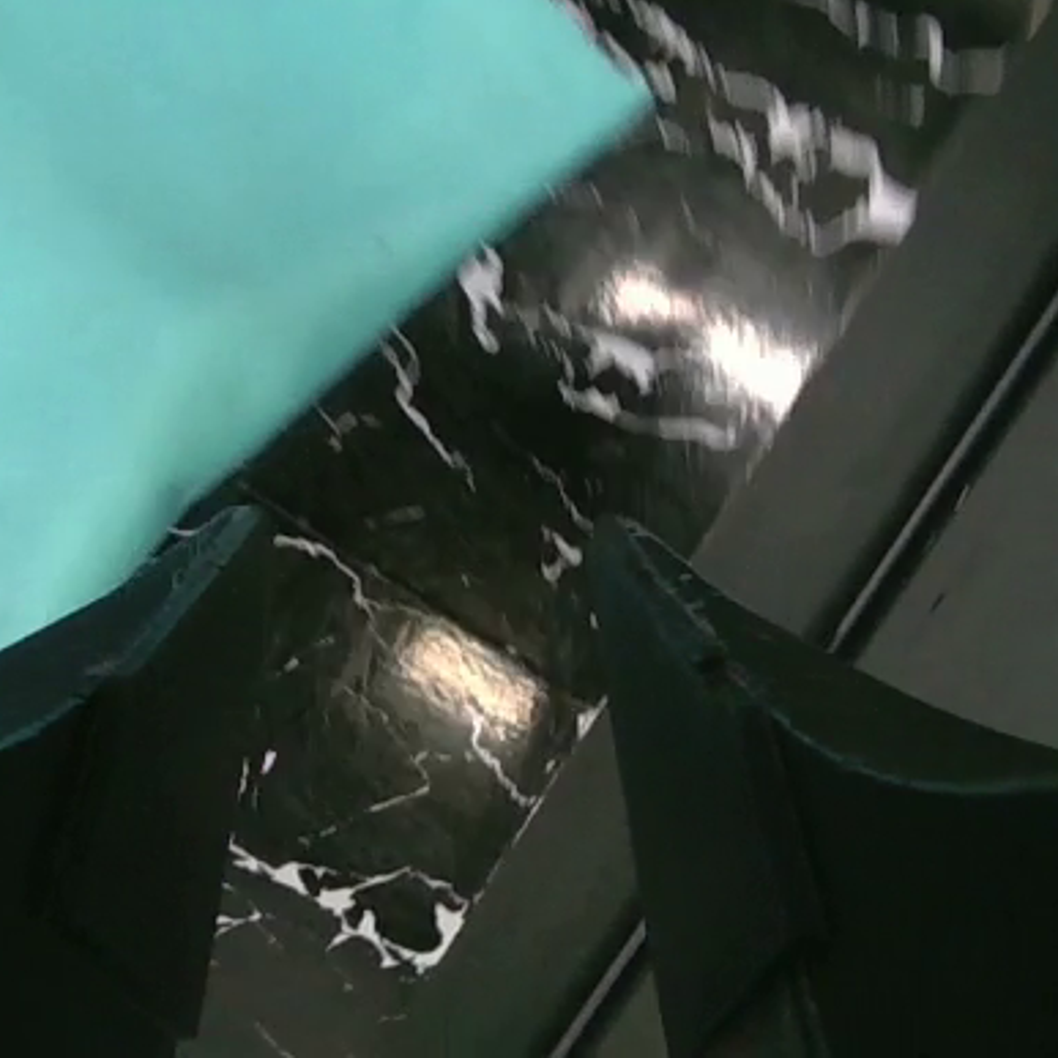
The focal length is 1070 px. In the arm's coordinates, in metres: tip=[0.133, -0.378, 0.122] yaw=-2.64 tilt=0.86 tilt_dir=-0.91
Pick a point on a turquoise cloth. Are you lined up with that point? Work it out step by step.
Turquoise cloth: at (72, 88)
Where the gripper would land if it went straight down: (518, 480)
Error right in the picture ≈ -0.101 m
Error up in the picture ≈ 0.091 m
Picture right, in the arm's axes = (cos(yaw), sin(yaw)) = (cos(-2.64), sin(-2.64)) = (-0.877, -0.481)
Picture up, in the arm's axes = (-sin(yaw), cos(yaw)) = (0.481, -0.877)
Move = error right × picture right + error up × picture up = -0.101 × (-0.877, -0.481) + 0.091 × (0.481, -0.877) = (0.132, -0.031) m
Target = tip + move = (0.133, -0.378) + (0.132, -0.031) = (0.265, -0.409) m
Length of the move = √(0.132² + (-0.031)²) = 0.136 m
Lined up (within 0.02 m)? 0.136 ≥ 0.02, so no
